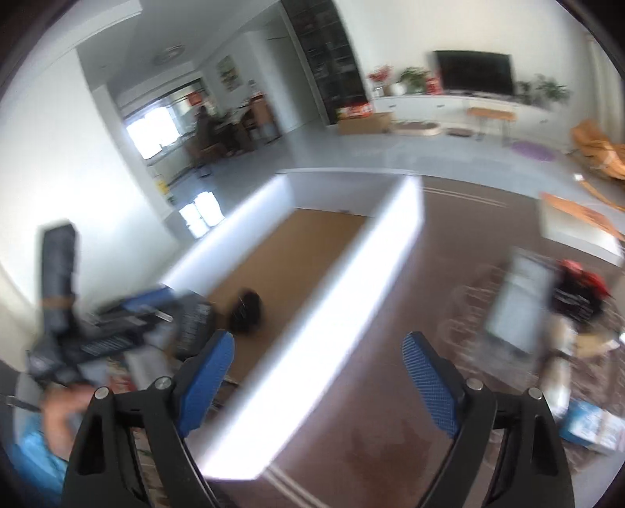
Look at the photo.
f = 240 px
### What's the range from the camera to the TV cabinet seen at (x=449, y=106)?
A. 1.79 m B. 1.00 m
A

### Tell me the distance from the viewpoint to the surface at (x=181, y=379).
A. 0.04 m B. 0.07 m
B

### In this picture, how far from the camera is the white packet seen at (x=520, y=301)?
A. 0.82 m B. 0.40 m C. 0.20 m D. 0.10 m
C

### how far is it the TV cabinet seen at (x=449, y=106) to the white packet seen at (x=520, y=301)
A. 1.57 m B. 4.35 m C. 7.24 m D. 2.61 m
D

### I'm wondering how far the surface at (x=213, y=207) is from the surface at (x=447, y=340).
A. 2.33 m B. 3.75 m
A

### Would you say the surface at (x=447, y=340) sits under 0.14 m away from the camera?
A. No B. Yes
A

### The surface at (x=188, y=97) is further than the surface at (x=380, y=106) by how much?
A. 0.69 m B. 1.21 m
B

